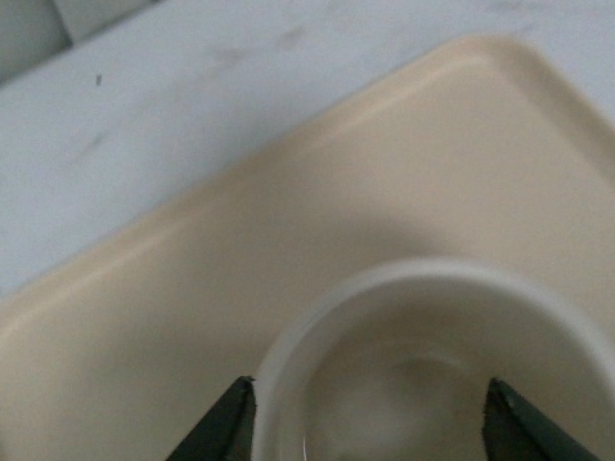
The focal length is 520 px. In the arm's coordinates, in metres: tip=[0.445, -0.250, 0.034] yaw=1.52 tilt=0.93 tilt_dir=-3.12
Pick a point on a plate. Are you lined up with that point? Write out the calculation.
Plate: pixel (144, 292)
Where the gripper would land, going straight down: (356, 434)
Error right in the image ≈ -0.092 m
Error up in the image ≈ 0.059 m
Image right, in the arm's axes = (cos(yaw), sin(yaw)) = (cos(1.52), sin(1.52)) = (0.051, 0.999)
Image up, in the arm's axes = (-sin(yaw), cos(yaw)) = (-0.999, 0.051)
Move = error right * image right + error up * image up = -0.092 * (0.051, 0.999) + 0.059 * (-0.999, 0.051) = (-0.064, -0.089) m
Goal = tip + move = (0.445, -0.250) + (-0.064, -0.089) = (0.381, -0.339) m
Length of the move = sqrt((-0.064)^2 + (-0.089)^2) = 0.110 m
Lined up (within 0.02 m)? 0.110 >= 0.02, so no
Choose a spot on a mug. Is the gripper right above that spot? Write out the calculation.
Mug: pixel (417, 460)
Where the gripper would land, going straight down: (356, 434)
Error right in the image ≈ 0.022 m
Error up in the image ≈ -0.009 m
Image right, in the arm's axes = (cos(yaw), sin(yaw)) = (cos(1.52), sin(1.52)) = (0.051, 0.999)
Image up, in the arm's axes = (-sin(yaw), cos(yaw)) = (-0.999, 0.051)
Move = error right * image right + error up * image up = 0.022 * (0.051, 0.999) + (-0.009) * (-0.999, 0.051) = (0.010, 0.022) m
Goal = tip + move = (0.445, -0.250) + (0.010, 0.022) = (0.455, -0.228) m
Length of the move = sqrt(0.010^2 + 0.022^2) = 0.024 m
Lined up (within 0.02 m)? 0.024 >= 0.02, so no
